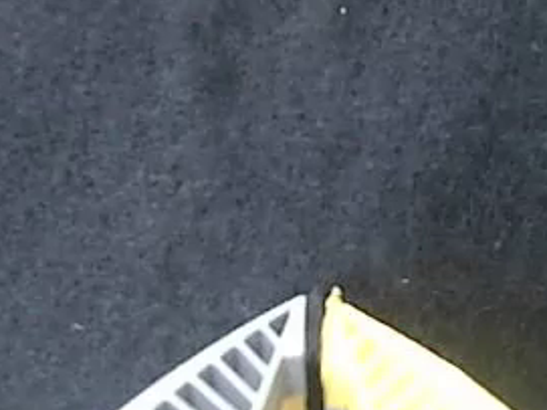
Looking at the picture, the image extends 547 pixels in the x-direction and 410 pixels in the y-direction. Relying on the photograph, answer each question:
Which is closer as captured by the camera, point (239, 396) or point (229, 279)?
point (239, 396)

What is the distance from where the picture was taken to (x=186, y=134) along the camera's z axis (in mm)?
141

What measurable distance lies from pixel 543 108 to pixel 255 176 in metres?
0.045

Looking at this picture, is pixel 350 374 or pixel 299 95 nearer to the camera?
pixel 350 374

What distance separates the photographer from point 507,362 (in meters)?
0.135

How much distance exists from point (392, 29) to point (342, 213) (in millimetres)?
29

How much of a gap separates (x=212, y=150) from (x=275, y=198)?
0.040ft

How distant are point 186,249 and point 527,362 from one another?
5.4 cm

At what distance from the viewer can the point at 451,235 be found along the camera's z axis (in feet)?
0.448

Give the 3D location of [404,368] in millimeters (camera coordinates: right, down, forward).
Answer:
(15, 19, 106)

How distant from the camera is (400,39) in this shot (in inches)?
5.47

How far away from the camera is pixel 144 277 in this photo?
0.461 feet

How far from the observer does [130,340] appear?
0.140 meters

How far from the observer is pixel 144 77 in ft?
0.467

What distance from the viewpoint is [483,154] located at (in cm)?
13.7

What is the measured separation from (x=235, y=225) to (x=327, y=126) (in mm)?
21

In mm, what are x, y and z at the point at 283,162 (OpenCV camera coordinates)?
(2, -6, 140)

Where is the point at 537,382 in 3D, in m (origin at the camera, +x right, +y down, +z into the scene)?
(0.039, 0.026, 0.134)

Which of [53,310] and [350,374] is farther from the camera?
[53,310]

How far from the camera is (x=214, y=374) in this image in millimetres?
112

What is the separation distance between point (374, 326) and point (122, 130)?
5.1 centimetres
